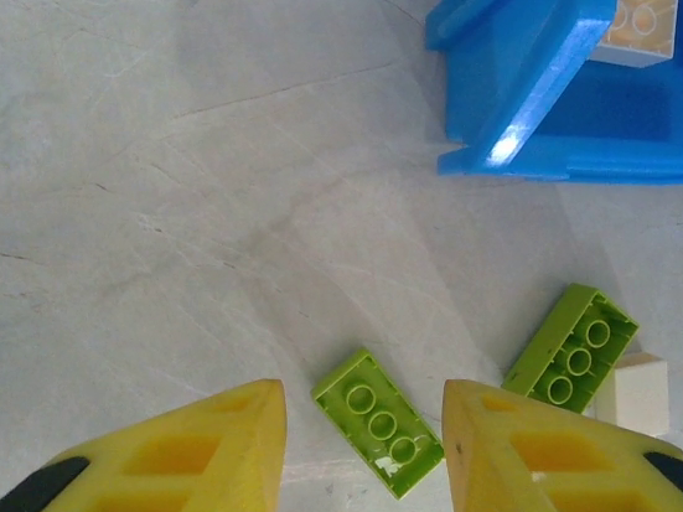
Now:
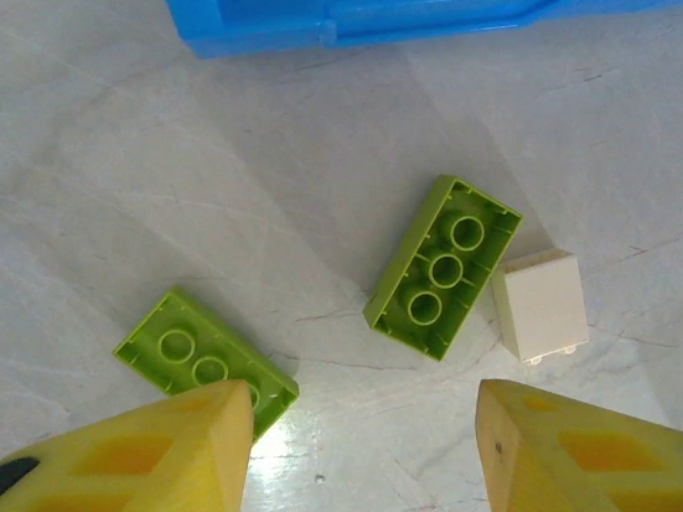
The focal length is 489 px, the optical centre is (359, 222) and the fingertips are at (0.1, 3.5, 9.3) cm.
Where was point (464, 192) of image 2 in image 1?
[600, 302]
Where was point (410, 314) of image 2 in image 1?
[549, 394]
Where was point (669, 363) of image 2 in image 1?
out of view
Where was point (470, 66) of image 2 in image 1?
[600, 202]
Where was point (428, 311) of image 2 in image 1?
[560, 393]
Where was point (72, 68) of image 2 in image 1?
[317, 160]
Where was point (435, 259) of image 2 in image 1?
[572, 352]
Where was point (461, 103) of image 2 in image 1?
[590, 229]
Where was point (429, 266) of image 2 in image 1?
[566, 357]
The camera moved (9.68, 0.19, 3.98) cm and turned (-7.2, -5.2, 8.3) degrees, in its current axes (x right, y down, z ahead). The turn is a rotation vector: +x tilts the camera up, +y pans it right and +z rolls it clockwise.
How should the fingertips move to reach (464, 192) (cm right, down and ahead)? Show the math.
In image 1: (600, 302)
Lens distortion: small
Without the rotation = (600, 302) rotated by (7.2, 5.2, -8.3) degrees = (661, 202)
Shift in x = 661 - 464 = 197 px
Pixels from centre = 661 - 359 = 302 px
Depth = (focal length * move right - pixels from centre * move ahead) / shift = (489 * 9.68 - 302 * 3.98) / 197 = (4733.52 - 1201.96) / 197 = 3531.56 / 197 = 17.9 cm
Right of the camera = (x - centre x) * depth / focal length = (464 - 359) * 17.9 / 489 = 3.8 cm
Down from the camera = (y - centre y) * depth / focal length = (192 - 222) * 17.9 / 489 = -1.1 cm
From the fingertips = (right, down, depth) - fingertips = (3.8, -1.1, 17.9) - (0.1, 3.5, 9.3) = (3.7, -4.6, 8.6) cm
If I closed now, would that point be between the fingertips? no
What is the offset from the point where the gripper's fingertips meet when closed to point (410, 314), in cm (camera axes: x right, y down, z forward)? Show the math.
In image 1: (549, 394)
Lens distortion: small
Without the rotation = (549, 394) rotated by (7.2, 5.2, -8.3) degrees = (614, 301)
Shift in x = 614 - 410 = 204 px
Pixels from centre = 614 - 359 = 255 px
Depth = (focal length * move right - pixels from centre * move ahead) / shift = (489 * 9.68 - 255 * 3.98) / 204 = (4733.52 - 1014.9) / 204 = 3718.62 / 204 = 18.2 cm
Right of the camera = (x - centre x) * depth / focal length = (410 - 359) * 18.2 / 489 = 1.9 cm
Down from the camera = (y - centre y) * depth / focal length = (314 - 222) * 18.2 / 489 = 3.4 cm
From the fingertips = (right, down, depth) - fingertips = (1.9, 3.4, 18.2) - (0.1, 3.5, 9.3) = (1.8, -0.1, 8.9) cm
If I closed now, would that point be between the fingertips? no
